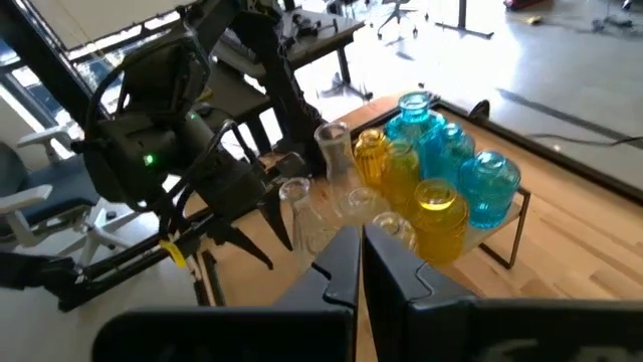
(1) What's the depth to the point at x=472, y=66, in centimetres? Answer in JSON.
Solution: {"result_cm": 269.0}
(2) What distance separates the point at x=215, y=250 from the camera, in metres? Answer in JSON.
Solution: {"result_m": 0.512}
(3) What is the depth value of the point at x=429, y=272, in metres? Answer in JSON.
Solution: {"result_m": 0.070}
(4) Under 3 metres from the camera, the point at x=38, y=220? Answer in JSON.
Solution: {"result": true}
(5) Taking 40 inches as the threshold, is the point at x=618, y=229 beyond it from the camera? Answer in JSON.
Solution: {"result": false}
